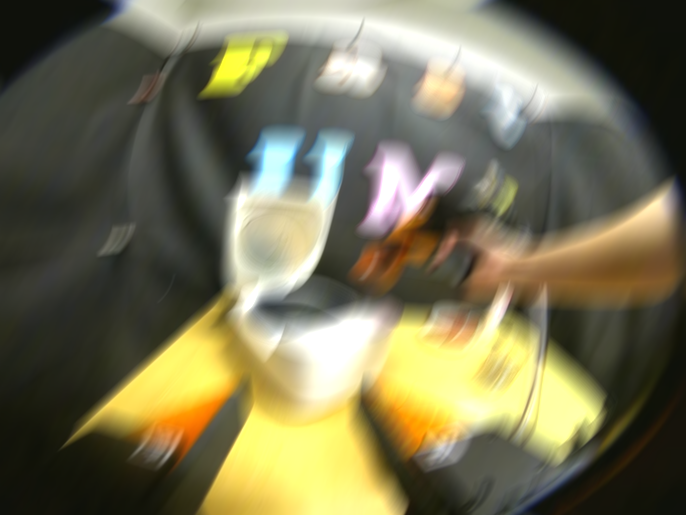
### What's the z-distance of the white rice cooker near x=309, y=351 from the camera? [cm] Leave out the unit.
31.7

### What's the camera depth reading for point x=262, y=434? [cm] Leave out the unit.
28.9

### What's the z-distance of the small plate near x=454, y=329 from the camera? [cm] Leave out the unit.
78.2

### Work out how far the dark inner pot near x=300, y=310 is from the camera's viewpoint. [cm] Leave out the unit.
61.3

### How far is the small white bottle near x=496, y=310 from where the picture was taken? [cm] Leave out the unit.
79.7

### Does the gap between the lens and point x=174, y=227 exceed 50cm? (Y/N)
Y.

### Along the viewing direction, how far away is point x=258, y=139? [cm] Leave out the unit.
76.4

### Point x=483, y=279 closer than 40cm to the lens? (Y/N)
Y.

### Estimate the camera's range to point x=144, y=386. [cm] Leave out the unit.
30.5

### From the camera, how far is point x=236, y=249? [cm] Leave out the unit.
48.6

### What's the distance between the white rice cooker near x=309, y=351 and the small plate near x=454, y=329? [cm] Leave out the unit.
64.9

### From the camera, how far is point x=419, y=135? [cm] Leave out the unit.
83.8

